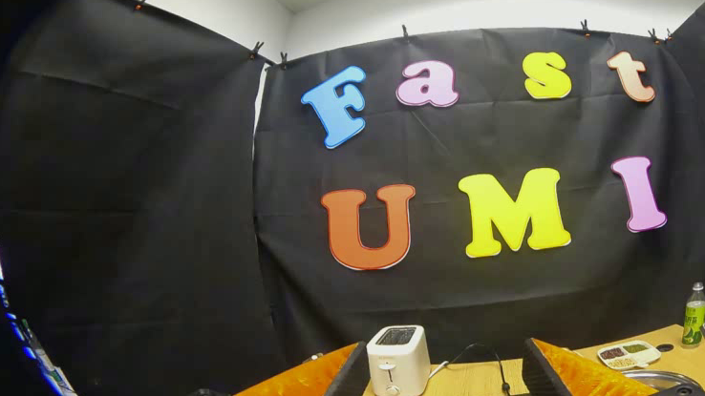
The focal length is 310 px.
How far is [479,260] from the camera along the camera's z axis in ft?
2.792

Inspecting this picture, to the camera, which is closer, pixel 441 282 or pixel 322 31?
pixel 441 282

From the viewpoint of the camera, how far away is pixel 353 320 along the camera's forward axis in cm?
92.5

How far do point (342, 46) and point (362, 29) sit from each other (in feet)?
1.756

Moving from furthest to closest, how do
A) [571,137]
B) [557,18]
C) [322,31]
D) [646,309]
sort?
[322,31] → [557,18] → [571,137] → [646,309]

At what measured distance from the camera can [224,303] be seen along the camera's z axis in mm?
879

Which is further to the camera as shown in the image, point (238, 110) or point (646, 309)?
point (238, 110)

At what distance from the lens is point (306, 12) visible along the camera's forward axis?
1.991 meters

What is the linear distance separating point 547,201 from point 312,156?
830mm

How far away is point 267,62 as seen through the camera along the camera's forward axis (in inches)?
53.79

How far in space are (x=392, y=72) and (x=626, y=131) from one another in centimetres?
92.4

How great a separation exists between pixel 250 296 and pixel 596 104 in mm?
1449

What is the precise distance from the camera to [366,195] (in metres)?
1.015

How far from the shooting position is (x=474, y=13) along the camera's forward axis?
49.52 inches

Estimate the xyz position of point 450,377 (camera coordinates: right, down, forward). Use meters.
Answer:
(0.218, 0.536, 0.642)

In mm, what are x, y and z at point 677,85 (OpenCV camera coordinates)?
(1208, -573, 599)

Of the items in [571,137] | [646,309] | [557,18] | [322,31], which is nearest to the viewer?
[646,309]

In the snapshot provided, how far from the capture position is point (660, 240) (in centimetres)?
57.5

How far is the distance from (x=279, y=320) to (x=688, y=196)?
1517 millimetres

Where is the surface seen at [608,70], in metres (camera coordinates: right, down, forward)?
(0.947, -0.622, 0.788)

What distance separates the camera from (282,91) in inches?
50.00

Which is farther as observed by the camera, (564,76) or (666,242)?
(564,76)

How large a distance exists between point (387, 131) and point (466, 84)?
0.356 m
